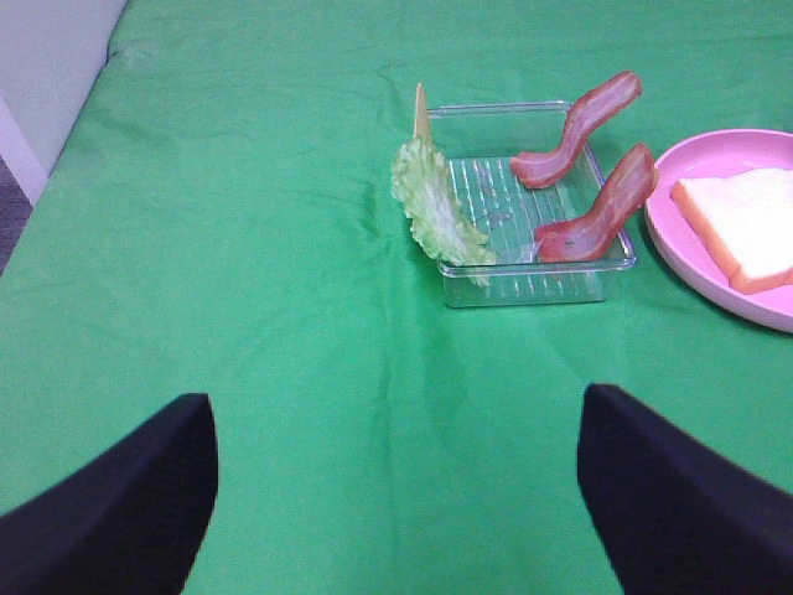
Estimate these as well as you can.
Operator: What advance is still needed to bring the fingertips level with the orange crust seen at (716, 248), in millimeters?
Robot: Approximately 336 mm.
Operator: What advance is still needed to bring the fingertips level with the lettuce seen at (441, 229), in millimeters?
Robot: Approximately 304 mm.
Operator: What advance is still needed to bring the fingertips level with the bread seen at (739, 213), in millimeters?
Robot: Approximately 351 mm.
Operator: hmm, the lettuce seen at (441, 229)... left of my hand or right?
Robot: Easy: right.
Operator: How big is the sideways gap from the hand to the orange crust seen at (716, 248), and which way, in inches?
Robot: Close to 9.8 in to the right.
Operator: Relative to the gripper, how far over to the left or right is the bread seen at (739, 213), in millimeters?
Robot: Estimate: 269 mm to the right.
